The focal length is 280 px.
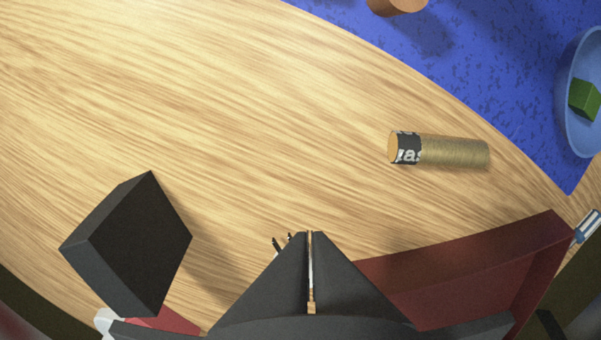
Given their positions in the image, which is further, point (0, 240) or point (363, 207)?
point (0, 240)

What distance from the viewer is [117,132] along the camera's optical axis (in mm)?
171

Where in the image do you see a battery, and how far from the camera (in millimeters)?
(436,150), 154 millimeters

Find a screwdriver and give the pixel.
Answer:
(586, 227)

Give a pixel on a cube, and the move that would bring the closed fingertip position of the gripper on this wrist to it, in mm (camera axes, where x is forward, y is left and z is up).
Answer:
[584, 98], offset (12, -214, 84)

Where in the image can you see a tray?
[470,259]

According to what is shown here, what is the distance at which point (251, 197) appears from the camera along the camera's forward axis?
0.194 metres

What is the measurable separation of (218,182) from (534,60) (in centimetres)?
25.2

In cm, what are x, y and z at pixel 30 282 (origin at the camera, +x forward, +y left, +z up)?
(28.7, 47.3, -19.8)

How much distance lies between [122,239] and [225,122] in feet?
0.319

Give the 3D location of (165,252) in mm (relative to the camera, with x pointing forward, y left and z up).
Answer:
(171, 94, -58)

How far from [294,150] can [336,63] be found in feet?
0.200

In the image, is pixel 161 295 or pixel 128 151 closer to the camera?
pixel 161 295

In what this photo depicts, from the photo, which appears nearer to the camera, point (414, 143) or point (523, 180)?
point (414, 143)

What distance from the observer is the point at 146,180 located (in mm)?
175

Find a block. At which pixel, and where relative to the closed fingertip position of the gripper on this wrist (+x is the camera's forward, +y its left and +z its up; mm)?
[167,322], offset (133, 150, -139)

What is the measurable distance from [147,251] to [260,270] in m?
0.104

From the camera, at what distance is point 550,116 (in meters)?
0.159

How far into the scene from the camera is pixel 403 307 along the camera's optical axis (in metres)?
0.252

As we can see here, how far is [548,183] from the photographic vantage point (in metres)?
0.188

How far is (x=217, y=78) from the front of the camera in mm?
156

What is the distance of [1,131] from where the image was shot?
6.53 inches

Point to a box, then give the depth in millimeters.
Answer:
(130, 247), 140 millimeters
